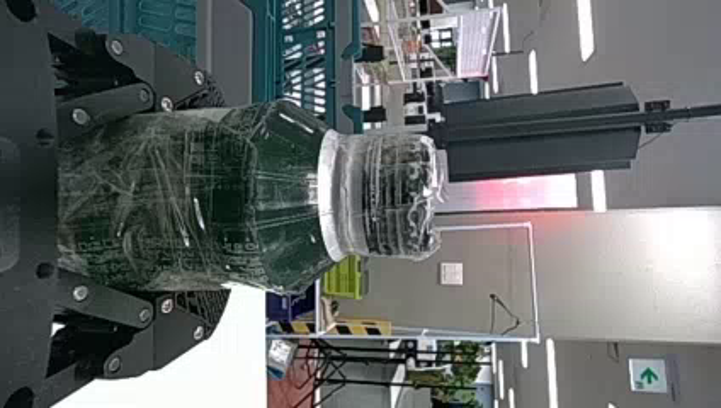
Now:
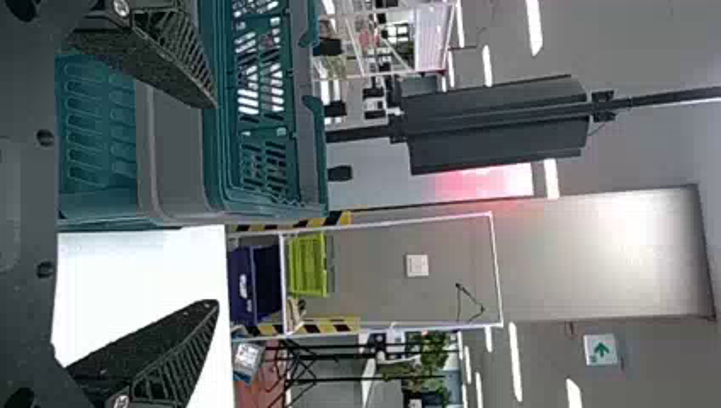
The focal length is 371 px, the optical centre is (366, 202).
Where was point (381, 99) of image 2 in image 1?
[422, 104]
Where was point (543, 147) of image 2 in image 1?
[591, 157]
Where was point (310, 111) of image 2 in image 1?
[350, 120]
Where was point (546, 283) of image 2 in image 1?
[588, 300]
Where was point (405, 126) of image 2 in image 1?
[445, 133]
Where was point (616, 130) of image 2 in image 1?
[669, 142]
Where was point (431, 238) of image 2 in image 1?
[466, 247]
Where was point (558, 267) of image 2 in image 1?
[602, 284]
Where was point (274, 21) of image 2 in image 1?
[320, 34]
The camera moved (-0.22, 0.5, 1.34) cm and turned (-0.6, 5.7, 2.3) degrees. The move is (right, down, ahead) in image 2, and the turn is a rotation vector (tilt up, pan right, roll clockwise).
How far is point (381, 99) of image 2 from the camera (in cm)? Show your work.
Same point in image 1: (422, 104)
Lens distortion: small
Corrected for the turn = (422, 104) rotated by (0.6, -5.7, -2.3) degrees = (381, 99)
Parallax in x = 381 − 381 = 0 px, too small to triangulate
Depth by eye ≈ 827.5 cm
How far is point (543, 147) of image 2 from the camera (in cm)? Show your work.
Same point in image 1: (591, 157)
Lens distortion: small
Corrected for the turn = (591, 157) rotated by (0.6, -5.7, -2.3) degrees = (542, 148)
Parallax in x = 542 − 543 = -1 px, too small to triangulate
Depth by eye ≈ 149.7 cm
